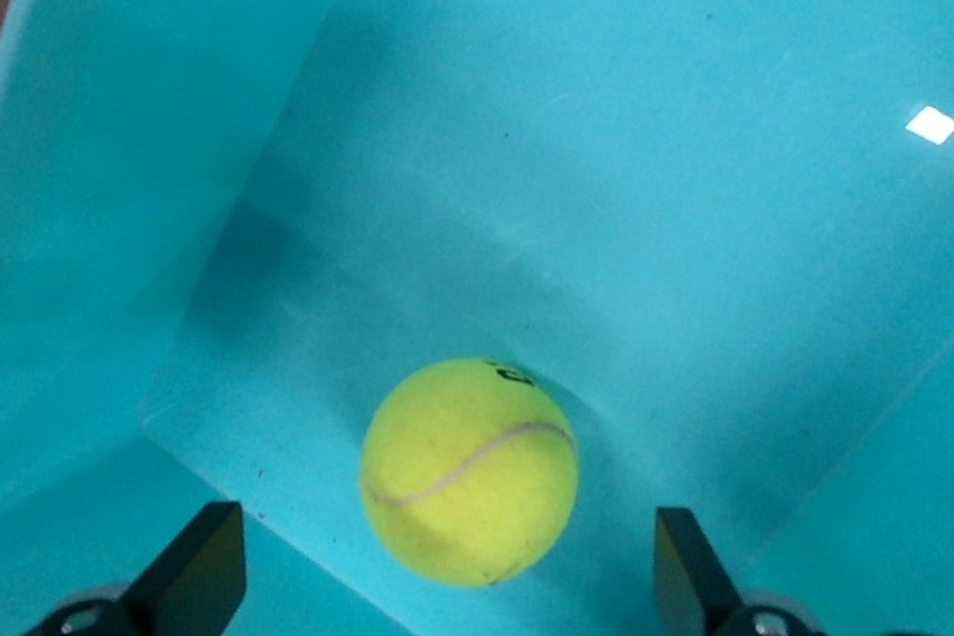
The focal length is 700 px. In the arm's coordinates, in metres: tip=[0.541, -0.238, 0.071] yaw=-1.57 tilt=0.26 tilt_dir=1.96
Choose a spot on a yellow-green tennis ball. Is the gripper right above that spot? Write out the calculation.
Yellow-green tennis ball: pixel (470, 450)
Spot straight below the gripper: (475, 484)
Error right in the image ≈ -0.002 m
Error up in the image ≈ 0.008 m
Image right, in the arm's axes = (cos(yaw), sin(yaw)) = (cos(-1.57), sin(-1.57)) = (0.001, -1.000)
Image up, in the arm's axes = (-sin(yaw), cos(yaw)) = (1.000, 0.001)
Move = error right × image right + error up × image up = -0.002 × (0.001, -1.000) + 0.008 × (1.000, 0.001) = (0.008, 0.002) m
Goal = tip + move = (0.541, -0.238) + (0.008, 0.002) = (0.549, -0.236) m
Length of the move = √(0.008² + 0.002²) = 0.008 m
Lined up (within 0.02 m)? 0.008 < 0.02, so yes
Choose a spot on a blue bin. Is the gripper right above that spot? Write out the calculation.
Blue bin: pixel (700, 138)
Spot straight below the gripper: (475, 484)
Error right in the image ≈ 0.054 m
Error up in the image ≈ 0.087 m
Image right, in the arm's axes = (cos(yaw), sin(yaw)) = (cos(-1.57), sin(-1.57)) = (0.001, -1.000)
Image up, in the arm's axes = (-sin(yaw), cos(yaw)) = (1.000, 0.001)
Move = error right × image right + error up × image up = 0.054 × (0.001, -1.000) + 0.087 × (1.000, 0.001) = (0.087, -0.054) m
Goal = tip + move = (0.541, -0.238) + (0.087, -0.054) = (0.628, -0.292) m
Length of the move = √(0.087² + (-0.054)²) = 0.102 m
Lined up (within 0.02 m)? 0.102 ≥ 0.02, so no
